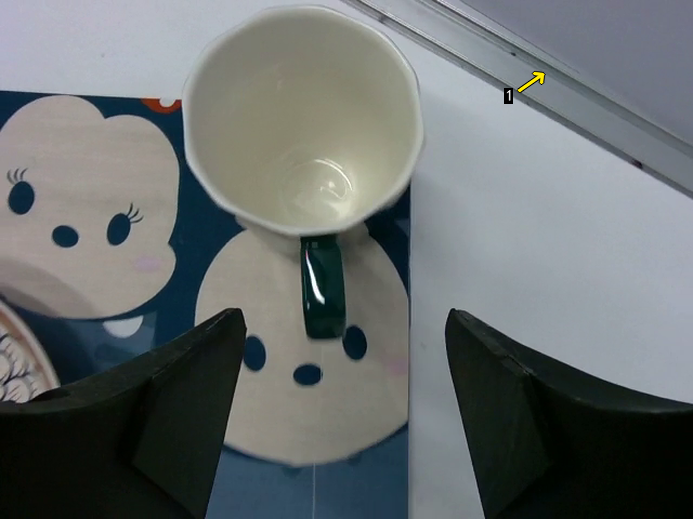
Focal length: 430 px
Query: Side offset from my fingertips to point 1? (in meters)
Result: right: 0.13
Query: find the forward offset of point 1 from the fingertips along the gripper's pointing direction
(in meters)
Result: 0.19
